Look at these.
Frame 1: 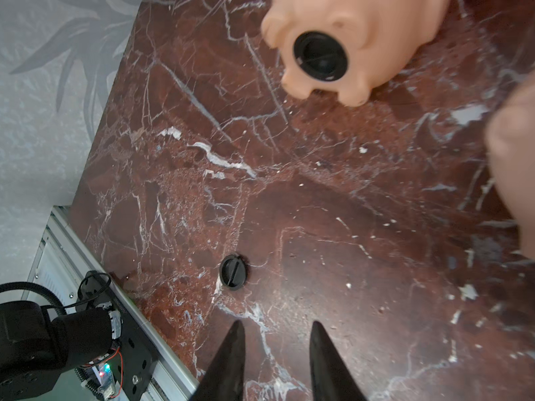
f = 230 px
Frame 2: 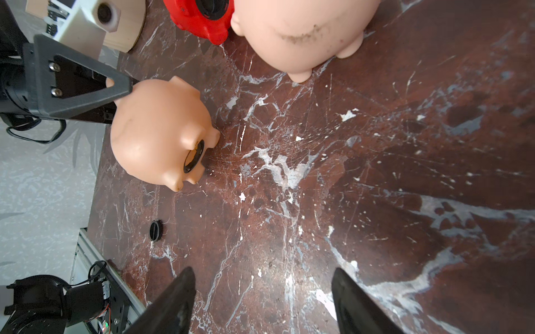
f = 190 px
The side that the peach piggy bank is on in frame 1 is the right.
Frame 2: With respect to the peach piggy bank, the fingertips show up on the right side of the frame.
